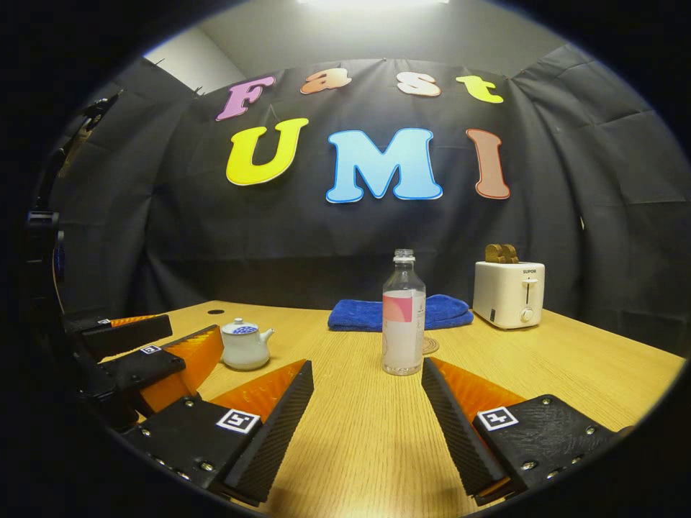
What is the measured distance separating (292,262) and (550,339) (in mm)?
722

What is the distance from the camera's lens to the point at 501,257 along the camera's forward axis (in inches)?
18.09

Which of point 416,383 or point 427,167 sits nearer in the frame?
point 416,383

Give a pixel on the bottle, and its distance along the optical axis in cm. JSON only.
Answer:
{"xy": [404, 314], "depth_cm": 27.1}

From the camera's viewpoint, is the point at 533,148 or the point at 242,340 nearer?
the point at 242,340

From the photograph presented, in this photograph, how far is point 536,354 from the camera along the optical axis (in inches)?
9.84

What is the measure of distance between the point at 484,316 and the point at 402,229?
14.54 inches

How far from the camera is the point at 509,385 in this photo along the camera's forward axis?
192 millimetres

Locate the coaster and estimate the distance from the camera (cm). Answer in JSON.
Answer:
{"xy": [430, 346], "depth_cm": 36.4}

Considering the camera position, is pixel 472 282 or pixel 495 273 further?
pixel 472 282

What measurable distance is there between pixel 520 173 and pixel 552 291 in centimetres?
53.9

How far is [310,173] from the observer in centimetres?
69.0

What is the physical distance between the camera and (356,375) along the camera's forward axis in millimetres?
282

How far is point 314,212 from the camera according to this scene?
2.252 ft

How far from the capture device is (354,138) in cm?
68.1

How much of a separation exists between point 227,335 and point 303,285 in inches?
16.66

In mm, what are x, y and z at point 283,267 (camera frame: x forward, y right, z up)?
(701, -195, -31)

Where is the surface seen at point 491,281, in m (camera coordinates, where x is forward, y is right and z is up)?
(0.455, 0.344, -0.059)

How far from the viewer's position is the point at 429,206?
0.65m
